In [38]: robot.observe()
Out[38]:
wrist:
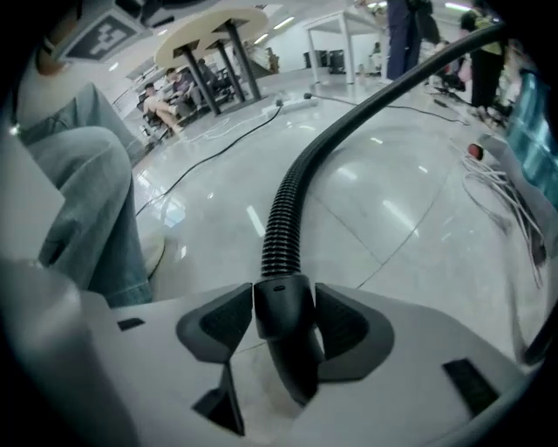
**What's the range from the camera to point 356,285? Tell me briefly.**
The camera sees point 356,285 at a depth of 125 mm.

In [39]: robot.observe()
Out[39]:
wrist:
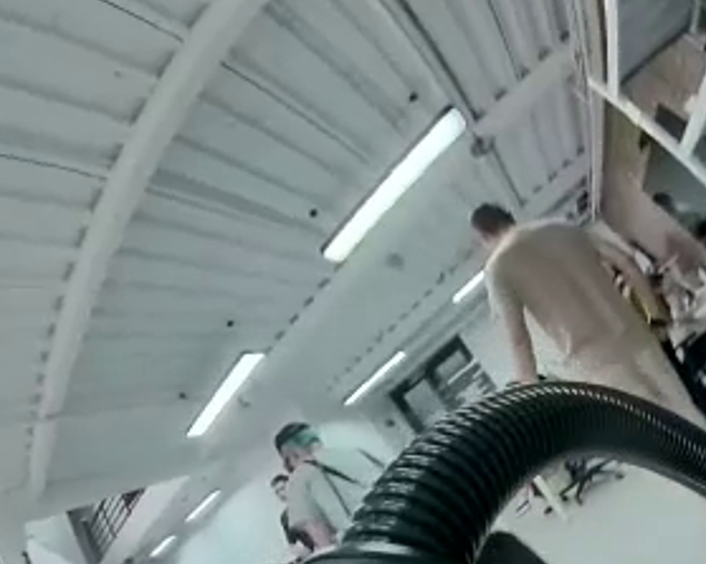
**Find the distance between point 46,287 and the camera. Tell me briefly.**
In camera coordinates, point 46,287 has a depth of 1955 mm.

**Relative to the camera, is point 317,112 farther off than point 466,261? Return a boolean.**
False

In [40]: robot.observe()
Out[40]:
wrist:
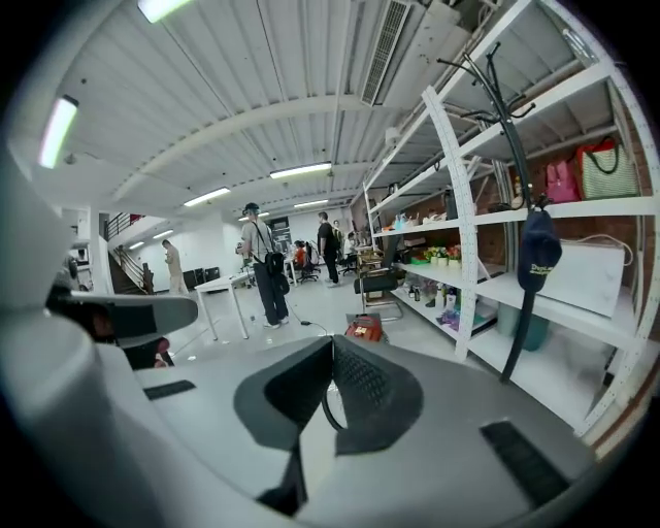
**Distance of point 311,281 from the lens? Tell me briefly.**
Point 311,281 appears at a camera distance of 4662 mm.

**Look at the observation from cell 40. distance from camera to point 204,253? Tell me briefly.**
The image puts point 204,253 at a depth of 4844 mm.

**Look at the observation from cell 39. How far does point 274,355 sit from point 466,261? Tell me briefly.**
The distance from point 466,261 to point 274,355 is 2707 mm.

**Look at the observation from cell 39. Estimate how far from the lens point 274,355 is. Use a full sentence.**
From where the picture was taken, point 274,355 is about 3975 mm away.

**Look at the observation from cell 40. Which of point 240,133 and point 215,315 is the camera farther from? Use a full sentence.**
Between point 240,133 and point 215,315, the more distant from the lens is point 215,315.

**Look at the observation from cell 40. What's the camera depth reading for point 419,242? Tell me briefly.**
Point 419,242 is at a depth of 2127 mm.

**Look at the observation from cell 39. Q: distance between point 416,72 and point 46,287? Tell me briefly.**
As the crow flies, point 416,72 to point 46,287 is 2541 mm.

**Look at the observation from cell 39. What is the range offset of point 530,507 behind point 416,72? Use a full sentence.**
Subtracting the depth of point 416,72 from that of point 530,507 gives 754 mm.

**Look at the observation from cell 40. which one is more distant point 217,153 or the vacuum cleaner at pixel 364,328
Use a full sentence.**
Between point 217,153 and the vacuum cleaner at pixel 364,328, the object deeper in the scene is point 217,153.

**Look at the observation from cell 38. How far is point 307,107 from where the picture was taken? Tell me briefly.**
The depth of point 307,107 is 482 mm.

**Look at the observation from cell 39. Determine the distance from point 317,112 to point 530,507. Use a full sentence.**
In the real scene, point 317,112 and point 530,507 are separated by 3864 mm, point to point.

